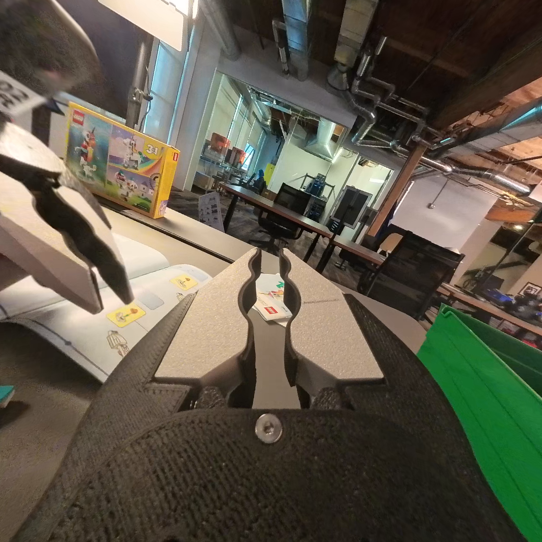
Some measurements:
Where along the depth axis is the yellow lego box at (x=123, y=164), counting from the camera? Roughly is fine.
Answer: 43 cm
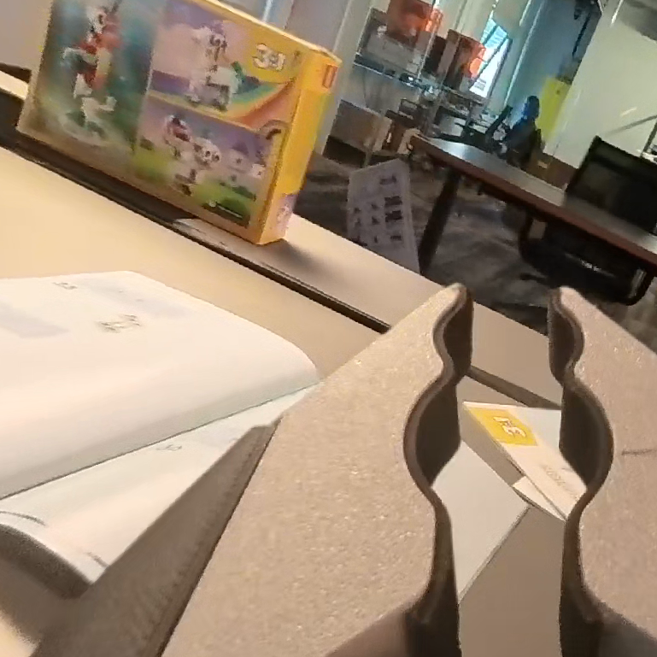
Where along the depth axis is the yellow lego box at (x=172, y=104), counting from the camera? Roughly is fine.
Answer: 53 cm
